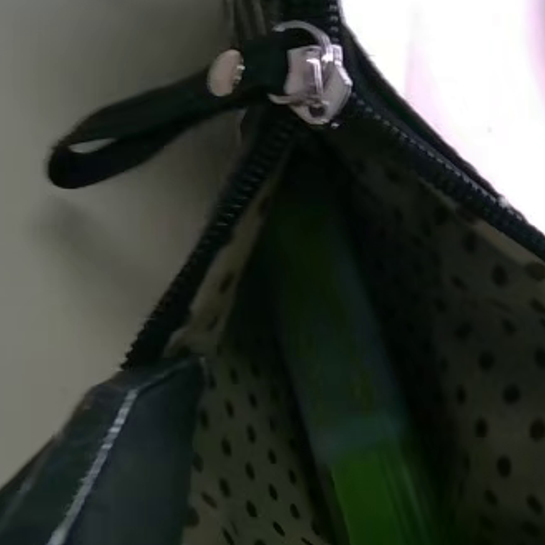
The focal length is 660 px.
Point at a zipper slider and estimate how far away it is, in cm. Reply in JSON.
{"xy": [318, 85], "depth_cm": 9.7}
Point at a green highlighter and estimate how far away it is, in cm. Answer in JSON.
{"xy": [393, 529], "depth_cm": 14.2}
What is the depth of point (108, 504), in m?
0.065
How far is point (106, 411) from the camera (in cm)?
7.1
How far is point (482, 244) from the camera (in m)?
0.113
